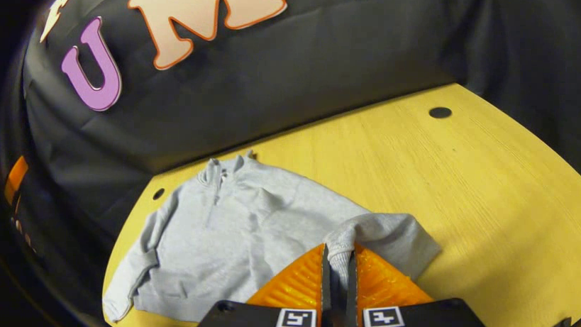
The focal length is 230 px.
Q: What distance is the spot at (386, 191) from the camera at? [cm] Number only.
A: 34.2
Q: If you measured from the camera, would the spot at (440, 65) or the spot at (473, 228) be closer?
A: spot at (473, 228)
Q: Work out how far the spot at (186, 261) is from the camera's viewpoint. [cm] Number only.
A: 35.8
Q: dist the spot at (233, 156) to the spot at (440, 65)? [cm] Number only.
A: 64.6
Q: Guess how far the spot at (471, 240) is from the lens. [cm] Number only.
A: 20.9
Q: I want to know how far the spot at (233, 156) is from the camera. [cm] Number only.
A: 64.7
